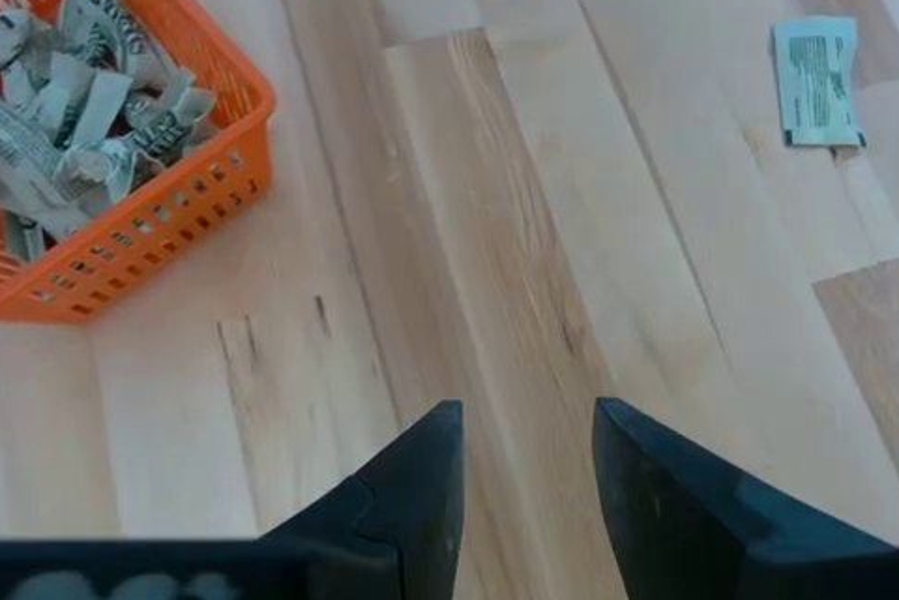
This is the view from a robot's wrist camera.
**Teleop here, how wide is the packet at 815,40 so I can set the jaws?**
1.2 inches

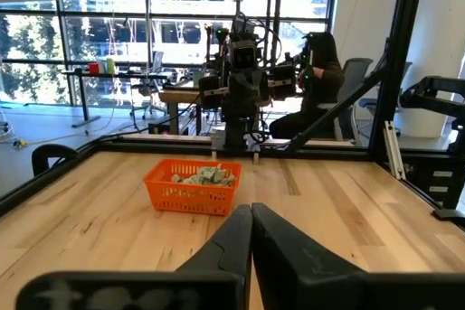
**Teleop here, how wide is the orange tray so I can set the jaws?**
5.7 inches

